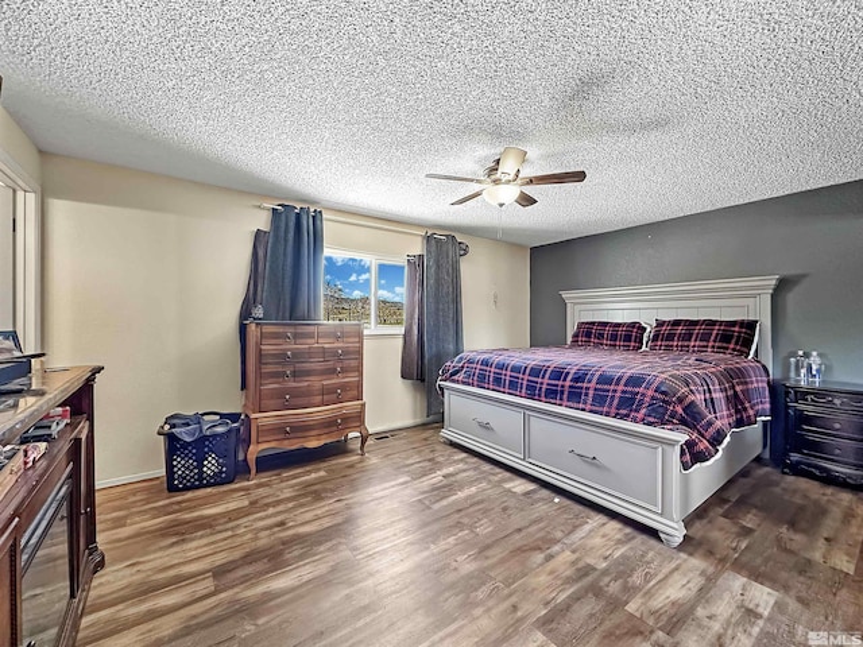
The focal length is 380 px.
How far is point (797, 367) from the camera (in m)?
3.082
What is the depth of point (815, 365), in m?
2.973
